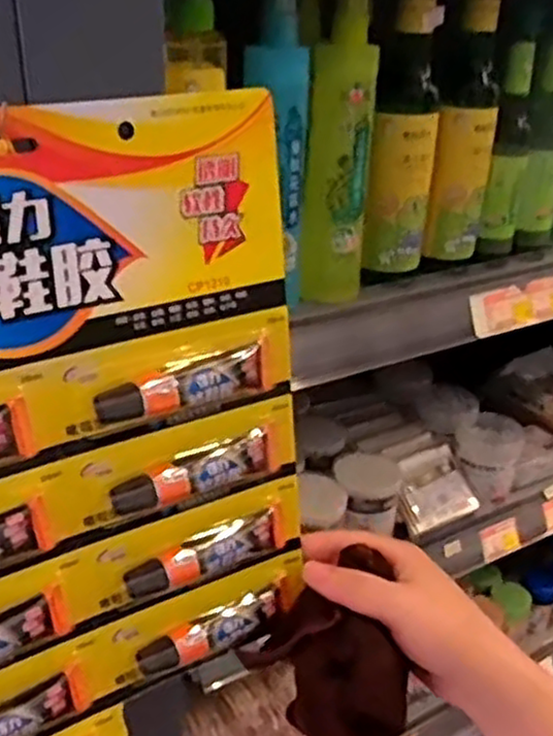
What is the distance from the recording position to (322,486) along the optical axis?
0.710 metres

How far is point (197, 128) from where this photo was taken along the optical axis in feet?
1.146

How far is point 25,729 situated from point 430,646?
0.212 metres

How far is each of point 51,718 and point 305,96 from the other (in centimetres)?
39.0

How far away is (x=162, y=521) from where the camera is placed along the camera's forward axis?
39.3 cm

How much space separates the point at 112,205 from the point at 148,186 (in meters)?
0.018

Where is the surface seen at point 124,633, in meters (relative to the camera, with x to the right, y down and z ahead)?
(-0.081, 0.142, 0.402)

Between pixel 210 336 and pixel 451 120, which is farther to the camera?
pixel 451 120

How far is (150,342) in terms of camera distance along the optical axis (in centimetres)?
36.4

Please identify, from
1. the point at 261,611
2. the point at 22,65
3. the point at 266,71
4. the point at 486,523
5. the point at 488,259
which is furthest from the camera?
the point at 486,523

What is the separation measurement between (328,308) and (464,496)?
32.8 cm

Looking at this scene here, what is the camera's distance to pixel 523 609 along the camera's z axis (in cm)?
101.0

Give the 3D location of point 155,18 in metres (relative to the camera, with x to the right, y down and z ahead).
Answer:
(-0.050, -0.143, 0.327)

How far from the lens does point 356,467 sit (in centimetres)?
74.0

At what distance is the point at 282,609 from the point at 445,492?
395 mm

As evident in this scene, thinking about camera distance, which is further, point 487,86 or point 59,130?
point 487,86

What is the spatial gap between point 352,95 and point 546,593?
765mm

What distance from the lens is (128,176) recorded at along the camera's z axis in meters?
0.339

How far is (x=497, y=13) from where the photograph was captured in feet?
1.878

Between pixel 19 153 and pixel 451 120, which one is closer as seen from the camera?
pixel 19 153

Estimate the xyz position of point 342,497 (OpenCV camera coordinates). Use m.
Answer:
(0.061, 0.120, 0.711)

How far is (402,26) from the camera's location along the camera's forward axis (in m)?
0.539

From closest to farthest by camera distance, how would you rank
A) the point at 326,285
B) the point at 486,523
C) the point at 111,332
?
the point at 111,332
the point at 326,285
the point at 486,523
